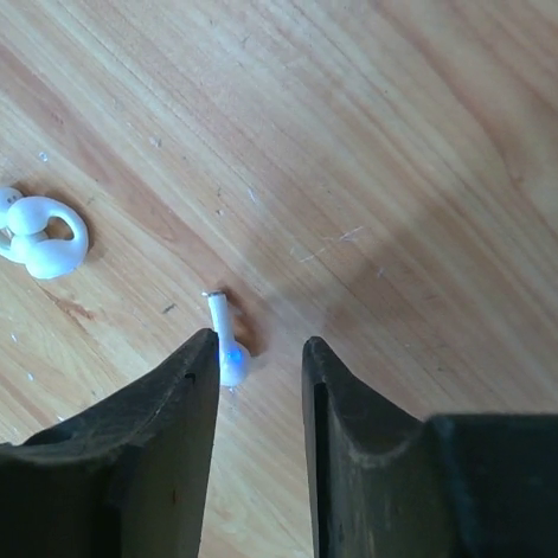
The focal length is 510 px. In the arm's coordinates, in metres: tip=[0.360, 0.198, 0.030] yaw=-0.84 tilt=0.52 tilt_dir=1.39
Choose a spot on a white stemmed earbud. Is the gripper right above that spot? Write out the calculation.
White stemmed earbud: at (233, 354)
Where the gripper would land: (276, 317)
Gap right in the picture ≈ -0.013 m
Gap up in the picture ≈ -0.013 m
Picture right, in the arm's axes = (cos(yaw), sin(yaw)) = (cos(-0.84), sin(-0.84)) = (0.667, -0.745)
Picture up, in the arm's axes = (-sin(yaw), cos(yaw)) = (0.745, 0.667)
Move = gap right × picture right + gap up × picture up = -0.013 × (0.667, -0.745) + (-0.013) × (0.745, 0.667) = (-0.018, 0.001) m
New position = tip + move = (0.360, 0.198) + (-0.018, 0.001) = (0.342, 0.199) m
Length of the move = √((-0.018)² + 0.001²) = 0.018 m
Lined up (within 0.02 m)? 0.018 < 0.02, so yes
